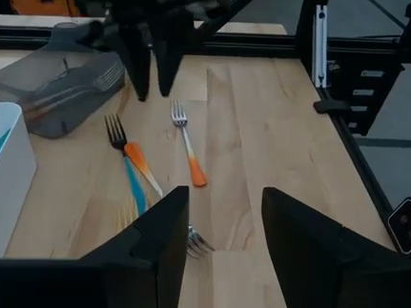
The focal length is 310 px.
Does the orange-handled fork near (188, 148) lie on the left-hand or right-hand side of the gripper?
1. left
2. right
1
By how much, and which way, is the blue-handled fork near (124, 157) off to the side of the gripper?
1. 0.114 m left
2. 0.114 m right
1
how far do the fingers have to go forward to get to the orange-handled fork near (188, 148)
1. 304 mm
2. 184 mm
1
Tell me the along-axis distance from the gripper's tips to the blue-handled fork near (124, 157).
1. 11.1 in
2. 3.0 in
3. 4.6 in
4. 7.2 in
1
